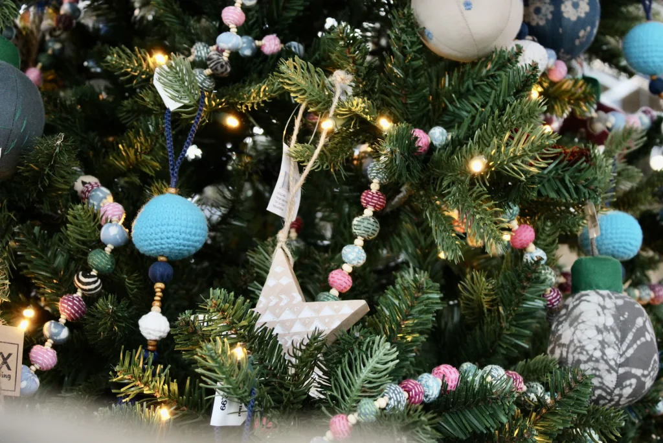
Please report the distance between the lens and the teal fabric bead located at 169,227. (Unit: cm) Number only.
61.0
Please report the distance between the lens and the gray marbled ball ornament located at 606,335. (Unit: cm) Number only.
64.1
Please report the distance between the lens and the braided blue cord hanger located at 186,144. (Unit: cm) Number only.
64.8
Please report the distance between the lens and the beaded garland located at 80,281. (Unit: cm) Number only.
62.3
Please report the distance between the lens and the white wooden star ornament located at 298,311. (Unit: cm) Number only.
58.3
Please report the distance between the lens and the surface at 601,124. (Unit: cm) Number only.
83.5
